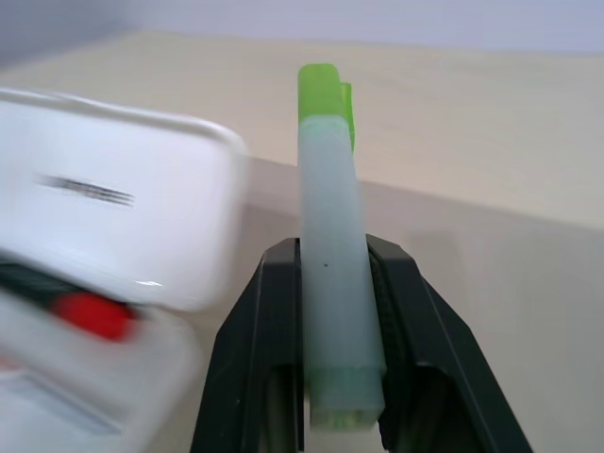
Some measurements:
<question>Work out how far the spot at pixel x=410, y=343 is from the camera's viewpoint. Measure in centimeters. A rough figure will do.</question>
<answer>I'd say 6 cm.</answer>
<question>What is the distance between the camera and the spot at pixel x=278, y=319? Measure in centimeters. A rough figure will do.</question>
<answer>6 cm or so.</answer>
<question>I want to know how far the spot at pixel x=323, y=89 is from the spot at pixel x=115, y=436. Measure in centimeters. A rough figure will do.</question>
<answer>That's roughly 15 cm.</answer>
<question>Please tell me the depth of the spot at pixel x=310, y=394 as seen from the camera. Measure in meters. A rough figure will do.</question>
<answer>Approximately 0.07 m.</answer>
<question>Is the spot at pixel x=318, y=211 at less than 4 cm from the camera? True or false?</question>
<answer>false</answer>
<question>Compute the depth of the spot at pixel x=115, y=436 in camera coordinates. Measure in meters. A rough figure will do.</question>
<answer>0.14 m from the camera.</answer>
